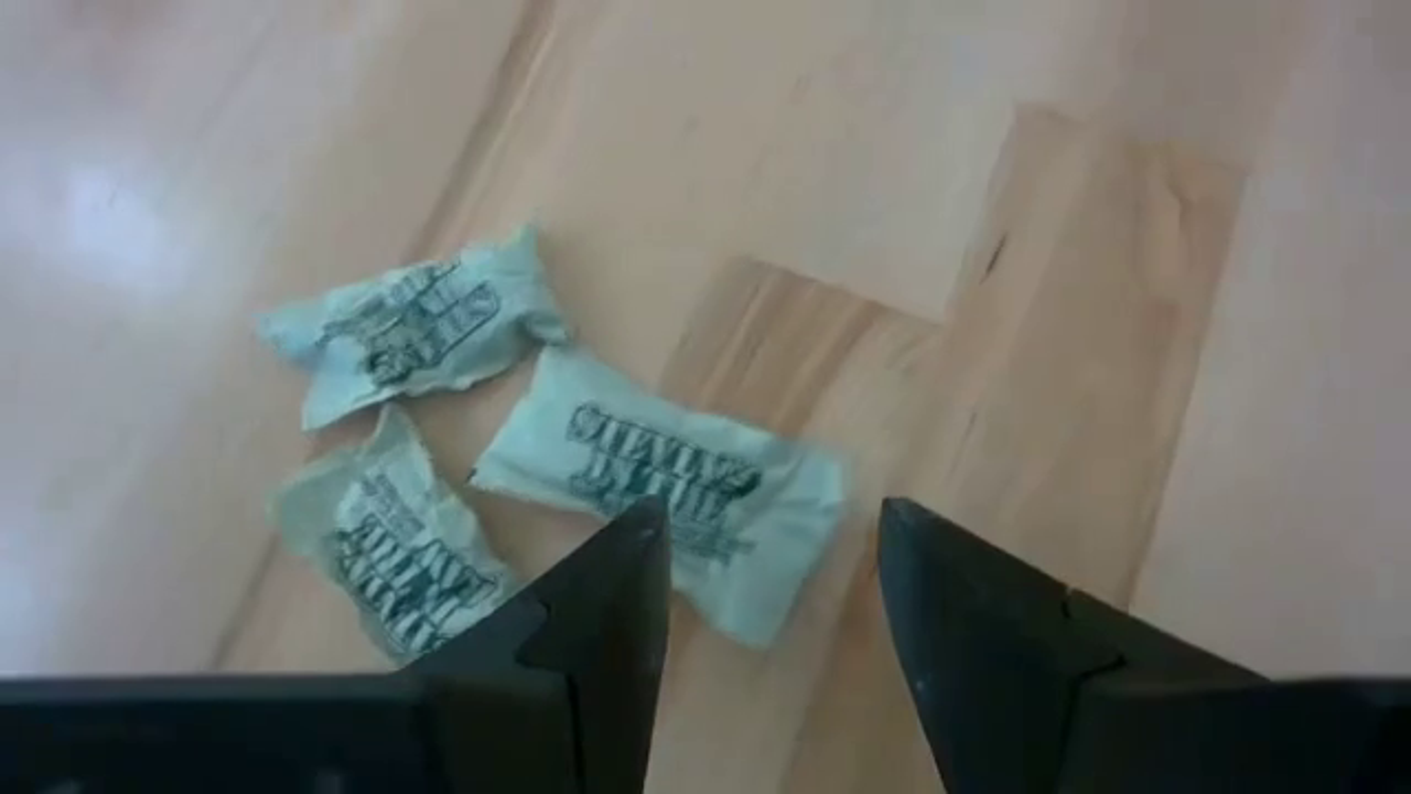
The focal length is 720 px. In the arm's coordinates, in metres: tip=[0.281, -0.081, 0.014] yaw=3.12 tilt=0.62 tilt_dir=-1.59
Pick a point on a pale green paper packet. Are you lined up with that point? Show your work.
Pale green paper packet: pixel (596, 448)
Where the gripper would land if lowered straight down: (771, 535)
Gap right in the image ≈ -0.030 m
Gap up in the image ≈ 0.014 m
Image right, in the arm's axes = (cos(yaw), sin(yaw)) = (cos(3.12), sin(3.12)) = (-1.000, 0.022)
Image up, in the arm's axes = (-sin(yaw), cos(yaw)) = (-0.022, -1.000)
Move = gap right · image right + gap up · image up = -0.030 · (-1.000, 0.022) + 0.014 · (-0.022, -1.000) = (0.030, -0.015) m
New position = tip + move = (0.281, -0.081) + (0.030, -0.015) = (0.311, -0.096) m
Length of the move = √(0.030² + (-0.015)²) = 0.034 m
Lined up (within 0.02 m)? 0.034 ≥ 0.02, so no
